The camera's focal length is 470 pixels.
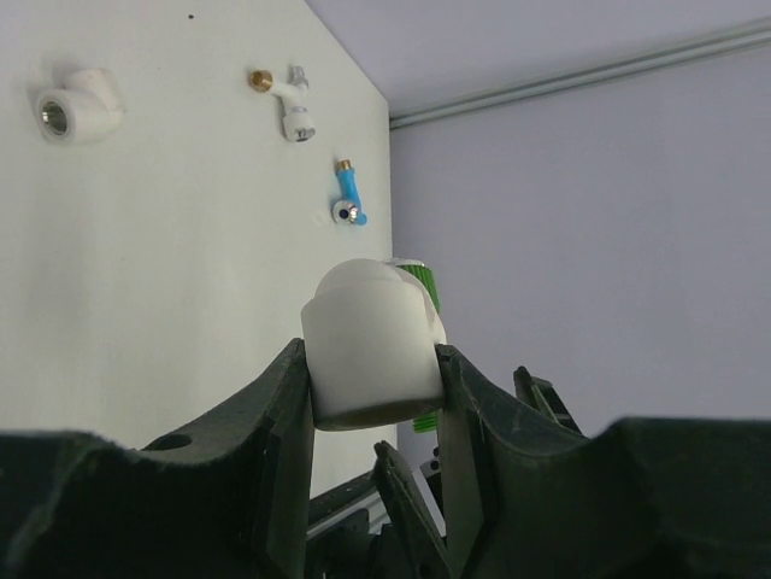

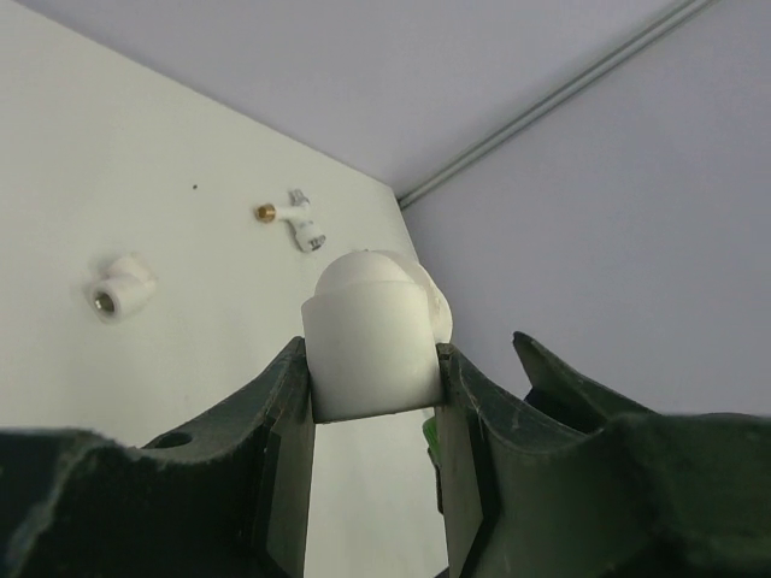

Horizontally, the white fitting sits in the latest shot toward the left.
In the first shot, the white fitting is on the left.
